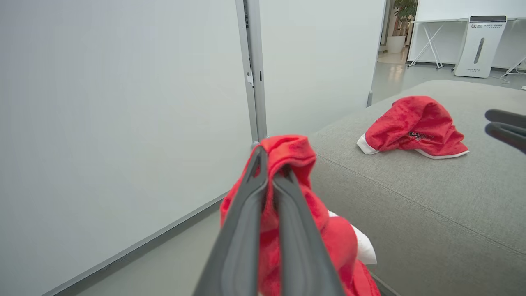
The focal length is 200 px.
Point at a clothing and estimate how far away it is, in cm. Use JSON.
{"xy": [415, 126], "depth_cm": 42.7}
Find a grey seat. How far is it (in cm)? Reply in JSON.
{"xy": [437, 209], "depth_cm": 33.4}
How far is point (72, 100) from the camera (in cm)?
40.8
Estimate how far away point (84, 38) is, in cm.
39.1
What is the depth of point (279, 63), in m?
0.754
